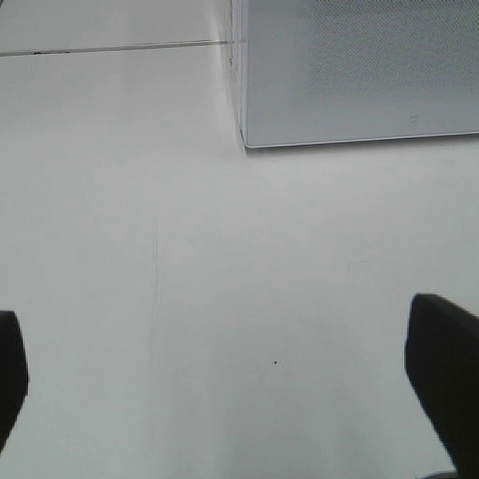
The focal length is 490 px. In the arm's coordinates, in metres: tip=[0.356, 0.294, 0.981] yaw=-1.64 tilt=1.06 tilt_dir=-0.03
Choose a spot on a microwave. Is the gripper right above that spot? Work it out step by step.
Microwave: at (325, 70)
Where the gripper would land: below the image
Gap right in the image: about 0.092 m
Gap up in the image: about 0.346 m
Image right, in the arm's axes = (cos(yaw), sin(yaw)) = (cos(-1.64), sin(-1.64)) = (-0.069, -0.998)
Image up, in the arm's axes = (-sin(yaw), cos(yaw)) = (0.998, -0.069)
Move = gap right * image right + gap up * image up = 0.092 * (-0.069, -0.998) + 0.346 * (0.998, -0.069) = (0.339, -0.116) m
Target = tip + move = (0.356, 0.294) + (0.339, -0.116) = (0.695, 0.178) m
Length of the move = sqrt(0.339^2 + (-0.116)^2) = 0.358 m
Lined up (within 0.02 m)? 0.358 >= 0.02, so no
